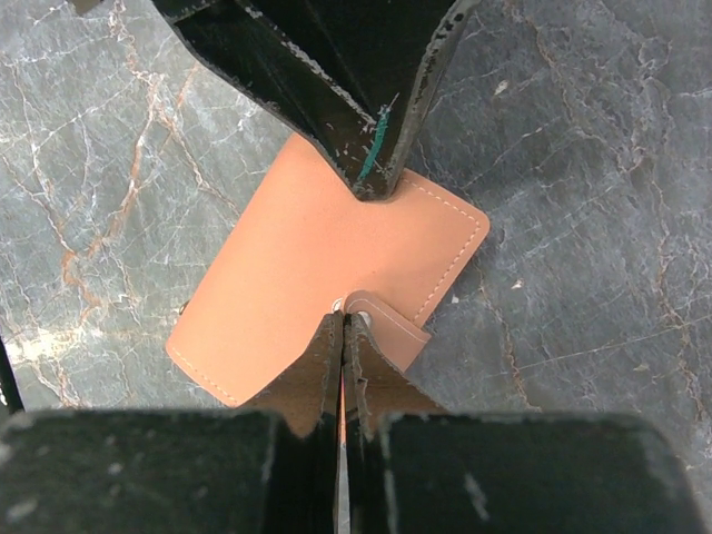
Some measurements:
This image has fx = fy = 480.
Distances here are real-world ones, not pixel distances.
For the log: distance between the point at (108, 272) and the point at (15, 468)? 18.3 cm.
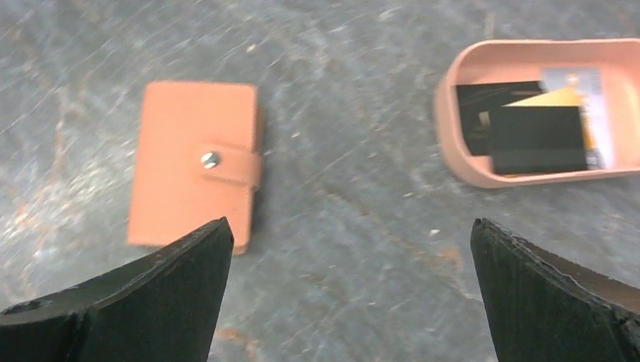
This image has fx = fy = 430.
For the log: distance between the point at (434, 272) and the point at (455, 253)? 2.2 cm.
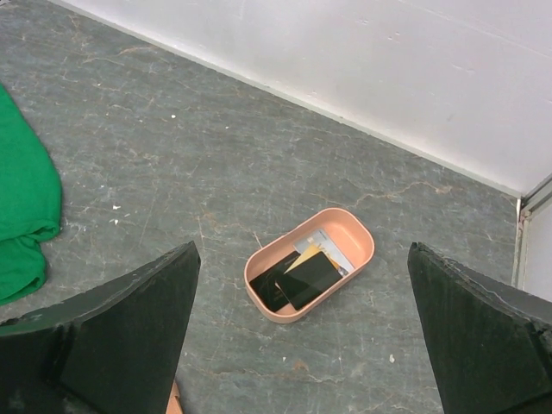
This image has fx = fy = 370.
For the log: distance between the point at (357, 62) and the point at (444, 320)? 60.9 cm.
